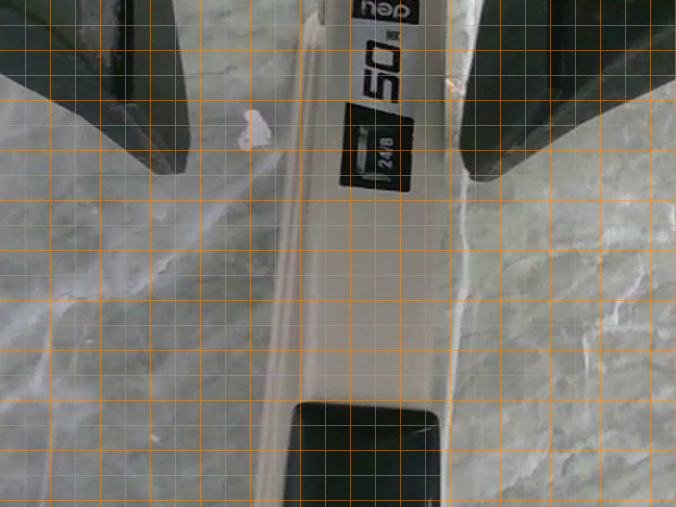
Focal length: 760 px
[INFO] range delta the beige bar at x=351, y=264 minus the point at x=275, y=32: -4 centimetres
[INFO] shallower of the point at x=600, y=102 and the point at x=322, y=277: The point at x=600, y=102
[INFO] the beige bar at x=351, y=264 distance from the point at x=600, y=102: 5 centimetres
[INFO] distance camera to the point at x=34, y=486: 18 centimetres
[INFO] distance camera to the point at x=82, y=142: 18 centimetres
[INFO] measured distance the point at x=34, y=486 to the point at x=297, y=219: 9 centimetres
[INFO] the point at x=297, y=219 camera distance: 15 centimetres
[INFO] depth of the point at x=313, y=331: 13 centimetres
